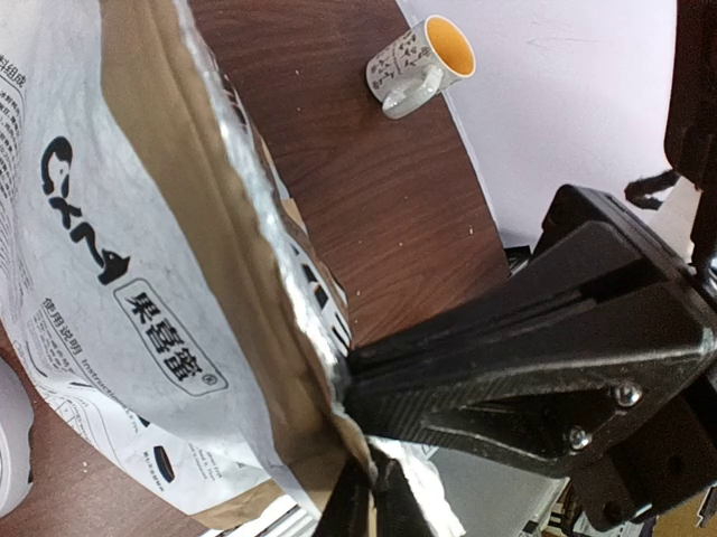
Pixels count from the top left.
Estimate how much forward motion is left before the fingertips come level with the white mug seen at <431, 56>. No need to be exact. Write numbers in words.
Thirty-seven centimetres.
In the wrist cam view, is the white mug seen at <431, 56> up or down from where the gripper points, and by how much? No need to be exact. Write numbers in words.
Up by sixteen centimetres.
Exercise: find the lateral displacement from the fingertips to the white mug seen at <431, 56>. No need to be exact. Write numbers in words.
Right by six centimetres.
